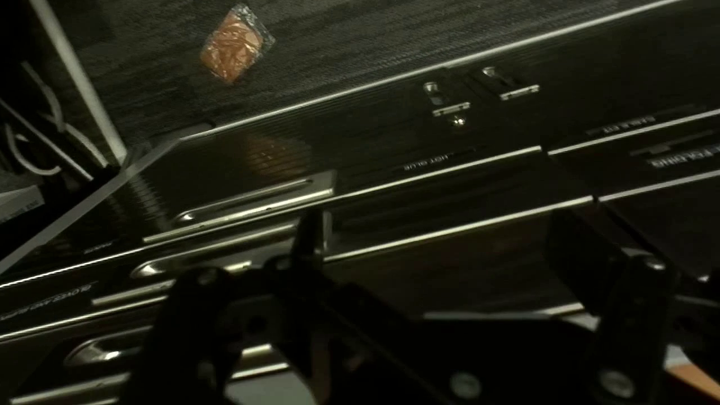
From the camera's viewpoint, the closer of the point at column 197, row 24 and the point at column 61, row 355 is the point at column 61, row 355.
From the viewpoint of this photo, the point at column 100, row 338 is 298 mm away.
distance from the point at column 654, row 323 to the point at column 197, row 24 is roughly 1094 mm
